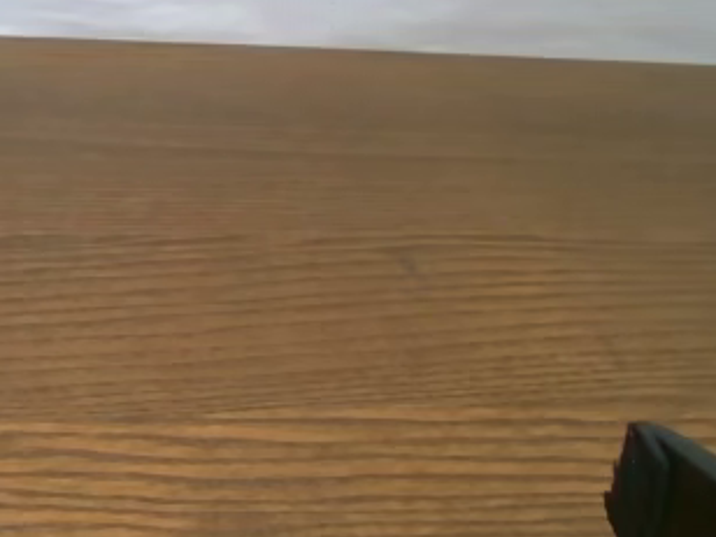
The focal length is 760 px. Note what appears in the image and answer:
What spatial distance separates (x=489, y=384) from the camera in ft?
1.139

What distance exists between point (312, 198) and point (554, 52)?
34.0 cm

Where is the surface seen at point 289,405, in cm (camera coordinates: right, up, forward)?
(-2.9, -5.6, 31.3)

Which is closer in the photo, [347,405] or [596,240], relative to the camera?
[347,405]

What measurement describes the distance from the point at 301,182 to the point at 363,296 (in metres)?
0.101

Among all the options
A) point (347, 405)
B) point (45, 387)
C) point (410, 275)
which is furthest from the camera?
point (410, 275)

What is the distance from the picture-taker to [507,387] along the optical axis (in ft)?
1.143

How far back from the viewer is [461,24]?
63.6 centimetres

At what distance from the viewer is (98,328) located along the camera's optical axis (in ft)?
1.066

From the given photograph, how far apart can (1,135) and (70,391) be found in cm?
21.5

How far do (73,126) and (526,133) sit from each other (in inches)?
12.18

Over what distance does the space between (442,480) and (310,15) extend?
417mm

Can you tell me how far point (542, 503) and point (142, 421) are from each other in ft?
0.509

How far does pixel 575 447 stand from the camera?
0.328 metres

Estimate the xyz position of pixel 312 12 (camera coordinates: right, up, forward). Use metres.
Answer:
(-0.037, 0.204, 0.598)

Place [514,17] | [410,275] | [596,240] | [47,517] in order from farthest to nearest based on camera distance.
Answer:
[514,17], [596,240], [410,275], [47,517]

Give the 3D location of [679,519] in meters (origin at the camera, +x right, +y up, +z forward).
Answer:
(0.033, -0.026, 0.085)

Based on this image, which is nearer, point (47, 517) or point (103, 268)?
point (47, 517)

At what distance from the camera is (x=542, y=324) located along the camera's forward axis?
38.7 centimetres

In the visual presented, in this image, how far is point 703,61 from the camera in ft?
2.356

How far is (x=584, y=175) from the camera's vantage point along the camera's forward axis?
0.515 m

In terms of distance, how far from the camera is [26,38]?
1.793ft

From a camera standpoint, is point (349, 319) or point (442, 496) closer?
point (442, 496)
